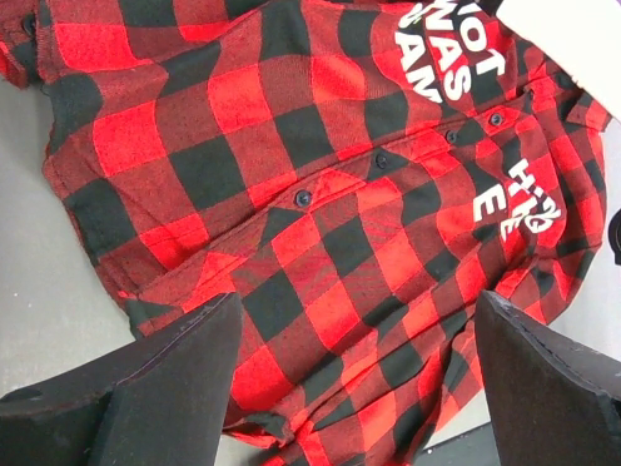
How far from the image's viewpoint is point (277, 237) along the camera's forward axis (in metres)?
0.355

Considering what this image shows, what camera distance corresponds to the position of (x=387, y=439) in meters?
0.403

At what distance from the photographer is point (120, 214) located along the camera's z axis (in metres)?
0.297

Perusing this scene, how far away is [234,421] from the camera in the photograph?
32.7 cm

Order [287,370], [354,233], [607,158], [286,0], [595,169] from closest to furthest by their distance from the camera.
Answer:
1. [286,0]
2. [287,370]
3. [354,233]
4. [595,169]
5. [607,158]

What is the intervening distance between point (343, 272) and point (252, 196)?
99mm

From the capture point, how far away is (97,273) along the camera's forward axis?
0.291 metres

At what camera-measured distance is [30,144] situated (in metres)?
0.276

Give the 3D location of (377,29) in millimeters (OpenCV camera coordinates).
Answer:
(55, -164, 394)

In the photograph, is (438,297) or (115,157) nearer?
(115,157)

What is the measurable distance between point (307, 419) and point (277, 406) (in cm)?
4.3

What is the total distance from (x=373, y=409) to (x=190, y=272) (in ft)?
0.628

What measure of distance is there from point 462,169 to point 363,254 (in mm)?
122

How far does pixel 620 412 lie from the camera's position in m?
0.062

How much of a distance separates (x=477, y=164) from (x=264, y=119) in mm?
221

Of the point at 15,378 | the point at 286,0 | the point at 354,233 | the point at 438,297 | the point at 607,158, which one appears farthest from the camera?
the point at 607,158

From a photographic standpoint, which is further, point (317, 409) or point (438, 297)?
point (438, 297)

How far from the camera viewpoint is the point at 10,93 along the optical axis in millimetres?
271

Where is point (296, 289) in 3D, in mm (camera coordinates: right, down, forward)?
(-10, 42, 364)

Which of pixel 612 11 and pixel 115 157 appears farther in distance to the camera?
pixel 612 11

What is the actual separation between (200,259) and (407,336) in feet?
0.674

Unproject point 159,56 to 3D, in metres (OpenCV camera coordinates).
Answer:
(-0.083, -0.098, 0.280)

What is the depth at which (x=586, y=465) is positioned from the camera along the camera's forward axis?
0.232ft
